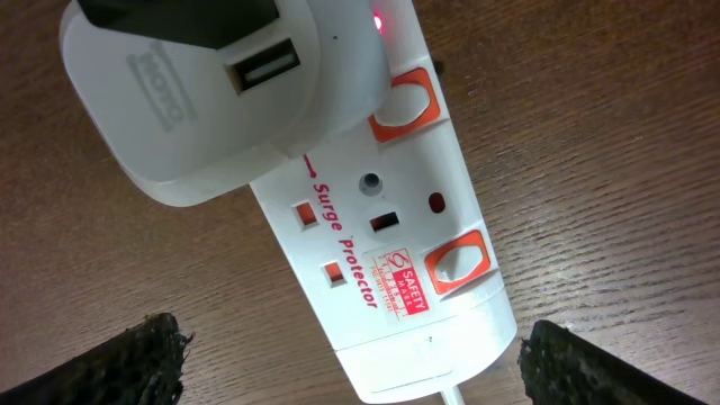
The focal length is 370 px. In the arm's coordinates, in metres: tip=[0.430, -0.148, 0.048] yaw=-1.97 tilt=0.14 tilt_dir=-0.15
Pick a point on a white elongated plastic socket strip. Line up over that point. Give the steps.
White elongated plastic socket strip: at (383, 259)
Where the gripper would land: (359, 282)
Offset right in the image: about 0.007 m
Offset up in the image: about 0.008 m
Image right, in the arm's axes = (cos(yaw), sin(yaw)) = (cos(-1.97), sin(-1.97)) = (-0.389, -0.921)
Image up, in the arm's axes = (-sin(yaw), cos(yaw)) = (0.921, -0.389)
Move = offset right * image right + offset up * image up = 0.007 * (-0.389, -0.921) + 0.008 * (0.921, -0.389) = (0.005, -0.010) m
New position = tip + move = (0.430, -0.148) + (0.005, -0.010) = (0.435, -0.158) m
Length of the move = sqrt(0.005^2 + (-0.010)^2) = 0.011 m
Lined up before the move (within 0.02 m)? 0.011 < 0.02, so yes
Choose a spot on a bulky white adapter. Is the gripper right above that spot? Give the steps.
Bulky white adapter: at (214, 91)
Where the gripper would land: (359, 282)
Offset right in the image: about -0.029 m
Offset up in the image: about 0.061 m
Image right, in the arm's axes = (cos(yaw), sin(yaw)) = (cos(-1.97), sin(-1.97)) = (-0.389, -0.921)
Image up, in the arm's axes = (-sin(yaw), cos(yaw)) = (0.921, -0.389)
Move = offset right * image right + offset up * image up = -0.029 * (-0.389, -0.921) + 0.061 * (0.921, -0.389) = (0.067, 0.003) m
New position = tip + move = (0.430, -0.148) + (0.067, 0.003) = (0.497, -0.145) m
Length of the move = sqrt(0.067^2 + 0.003^2) = 0.067 m
Lined up (within 0.02 m)? 0.067 >= 0.02, so no
